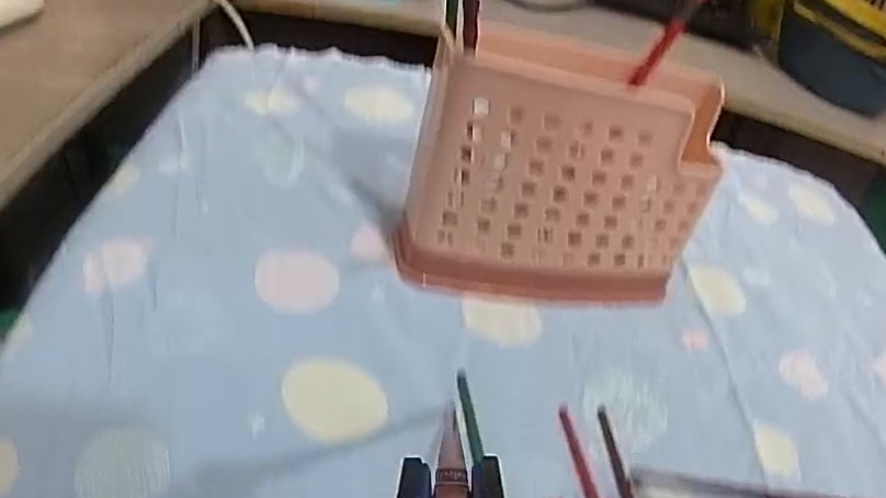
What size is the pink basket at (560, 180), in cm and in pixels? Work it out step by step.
Physical size ≈ 16.0 cm
Edges: (538, 298), (593, 47)
Size in pixels = √((593 - 538)² + (298 - 47)²) = 257 px
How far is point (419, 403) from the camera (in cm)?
34.4
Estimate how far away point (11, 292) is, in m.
0.540
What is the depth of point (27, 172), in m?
0.369
